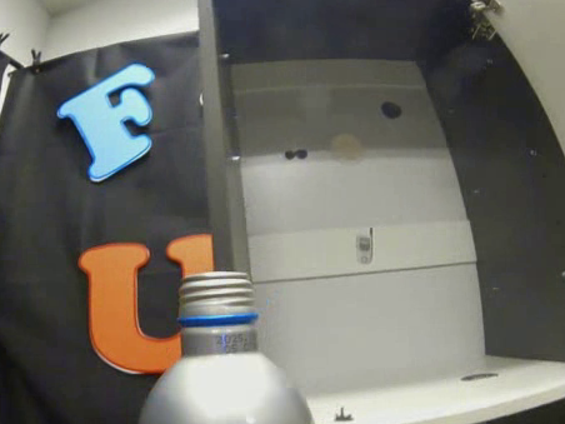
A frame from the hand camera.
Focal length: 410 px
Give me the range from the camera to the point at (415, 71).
68.6 cm

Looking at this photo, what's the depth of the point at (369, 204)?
58.7 cm

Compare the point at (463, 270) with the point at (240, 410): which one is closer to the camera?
the point at (240, 410)

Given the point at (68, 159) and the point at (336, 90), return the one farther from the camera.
the point at (68, 159)

